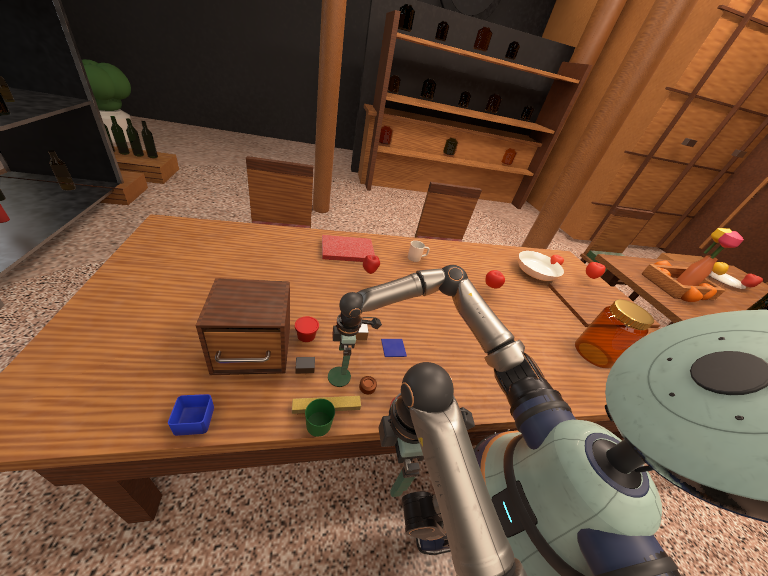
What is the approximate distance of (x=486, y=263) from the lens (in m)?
1.776

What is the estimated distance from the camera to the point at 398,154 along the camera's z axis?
420.6 cm

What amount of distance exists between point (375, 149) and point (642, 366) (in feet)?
13.720

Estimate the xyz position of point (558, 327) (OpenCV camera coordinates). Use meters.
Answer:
(0.829, 0.188, 1.423)

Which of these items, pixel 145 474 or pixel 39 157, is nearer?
pixel 145 474

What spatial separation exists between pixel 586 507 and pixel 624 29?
5.562 m

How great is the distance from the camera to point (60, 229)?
2241mm

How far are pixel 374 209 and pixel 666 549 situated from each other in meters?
3.727

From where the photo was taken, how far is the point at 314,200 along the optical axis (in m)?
3.502

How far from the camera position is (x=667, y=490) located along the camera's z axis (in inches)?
67.61

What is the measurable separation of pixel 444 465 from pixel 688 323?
448 mm

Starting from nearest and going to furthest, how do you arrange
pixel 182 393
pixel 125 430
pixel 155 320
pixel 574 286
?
pixel 125 430 < pixel 182 393 < pixel 155 320 < pixel 574 286

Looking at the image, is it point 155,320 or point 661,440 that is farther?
point 155,320

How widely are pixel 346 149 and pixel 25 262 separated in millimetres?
4914

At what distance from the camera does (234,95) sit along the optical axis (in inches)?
200.22

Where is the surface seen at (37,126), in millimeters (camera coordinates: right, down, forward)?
(-2943, -1371, 2542)

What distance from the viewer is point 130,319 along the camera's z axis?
3.306ft

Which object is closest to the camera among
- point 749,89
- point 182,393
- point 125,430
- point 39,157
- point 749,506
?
point 749,506

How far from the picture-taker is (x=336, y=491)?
1.407 m

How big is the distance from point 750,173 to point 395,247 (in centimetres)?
533.1

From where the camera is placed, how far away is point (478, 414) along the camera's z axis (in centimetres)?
97.7

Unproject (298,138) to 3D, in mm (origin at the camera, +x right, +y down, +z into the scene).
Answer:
(-1617, -2827, 5660)

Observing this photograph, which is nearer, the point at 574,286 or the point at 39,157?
the point at 574,286
